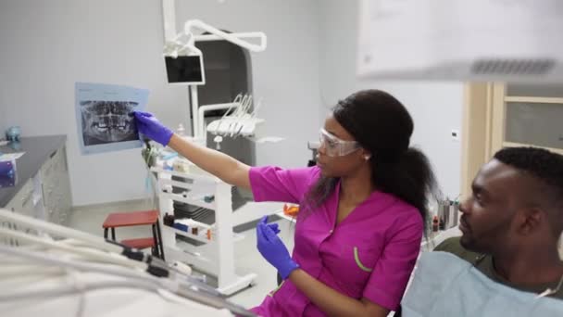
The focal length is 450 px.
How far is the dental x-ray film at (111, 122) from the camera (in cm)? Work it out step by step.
Opposite edges: (75, 107), (146, 107)
Real span: about 26.5 cm
Span in the image = 146 - 75 = 71 px
Depth = focal length * real span / span in the image = 450 * 26.5 / 71 = 168.0 cm
